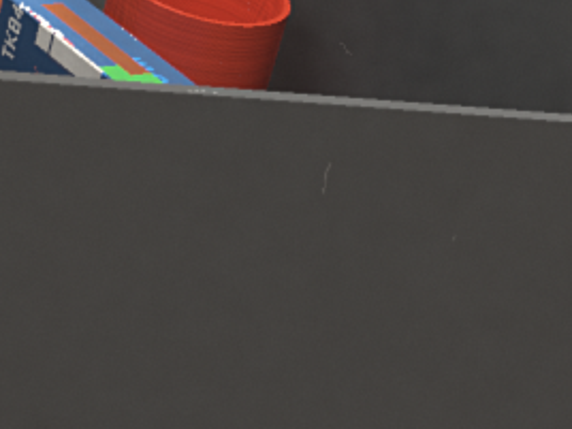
Tell me how far into the scene the point at (58, 297) sits, measured from the camera. (Unit: cm) Roughly is fine. Number only.
Answer: 57
For this image, determine the depth of the point at (321, 336). (Unit: cm) Roughly is fine. Number only.
Answer: 61
Give me the depth of the point at (269, 169). (Unit: cm) Roughly is fine. Number only.
Answer: 57
Under 200 cm from the camera, the point at (48, 33)? Yes or no?
Answer: yes
Let me know the depth of the point at (400, 60). (Unit: cm) Roughly is fine. Number only.
Answer: 92
